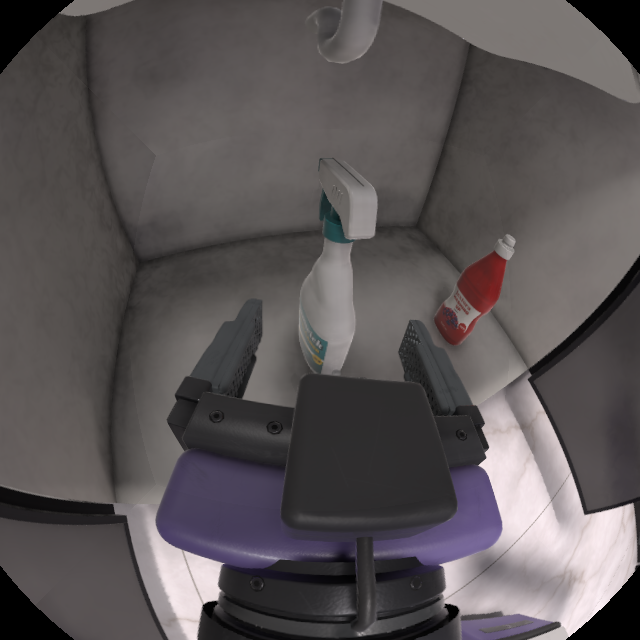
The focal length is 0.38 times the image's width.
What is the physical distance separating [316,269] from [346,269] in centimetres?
3.2

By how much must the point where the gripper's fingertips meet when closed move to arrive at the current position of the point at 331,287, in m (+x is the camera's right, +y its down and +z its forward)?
(0.002, -0.038, 0.085)

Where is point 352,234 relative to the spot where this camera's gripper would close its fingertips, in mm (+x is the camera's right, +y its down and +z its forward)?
(15, -70, 18)

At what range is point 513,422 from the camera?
16.43 inches

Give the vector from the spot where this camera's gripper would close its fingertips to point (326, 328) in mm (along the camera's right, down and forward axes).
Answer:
(-3, 4, 107)

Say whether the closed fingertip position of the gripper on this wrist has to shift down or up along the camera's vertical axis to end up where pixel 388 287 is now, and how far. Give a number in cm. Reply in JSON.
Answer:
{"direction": "up", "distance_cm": 7.2}

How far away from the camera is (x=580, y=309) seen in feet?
0.839

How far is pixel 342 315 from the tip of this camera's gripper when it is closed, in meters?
0.102

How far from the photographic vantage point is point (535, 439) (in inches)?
15.16

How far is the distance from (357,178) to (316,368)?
0.247 meters

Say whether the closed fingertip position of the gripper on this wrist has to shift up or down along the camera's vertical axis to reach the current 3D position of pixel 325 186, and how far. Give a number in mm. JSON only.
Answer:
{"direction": "up", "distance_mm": 125}

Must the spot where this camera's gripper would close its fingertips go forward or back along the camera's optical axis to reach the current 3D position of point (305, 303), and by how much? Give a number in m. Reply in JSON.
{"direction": "forward", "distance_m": 0.134}

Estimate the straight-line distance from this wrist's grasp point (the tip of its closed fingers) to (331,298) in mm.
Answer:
94

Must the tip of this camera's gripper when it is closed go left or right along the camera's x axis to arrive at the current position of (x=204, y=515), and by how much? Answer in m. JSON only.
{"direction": "left", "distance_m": 0.036}

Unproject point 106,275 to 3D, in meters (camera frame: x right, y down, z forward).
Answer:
(-0.394, -0.082, 0.321)

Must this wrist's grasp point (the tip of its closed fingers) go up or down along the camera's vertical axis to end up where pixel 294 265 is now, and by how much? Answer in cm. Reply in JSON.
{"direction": "up", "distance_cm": 11.9}

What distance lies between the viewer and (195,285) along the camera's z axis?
0.442m

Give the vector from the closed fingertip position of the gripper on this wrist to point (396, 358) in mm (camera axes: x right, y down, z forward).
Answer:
(116, 59, 226)

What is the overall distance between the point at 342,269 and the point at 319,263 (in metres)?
0.025

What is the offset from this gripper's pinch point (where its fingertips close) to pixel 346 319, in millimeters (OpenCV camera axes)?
(19, -5, 104)
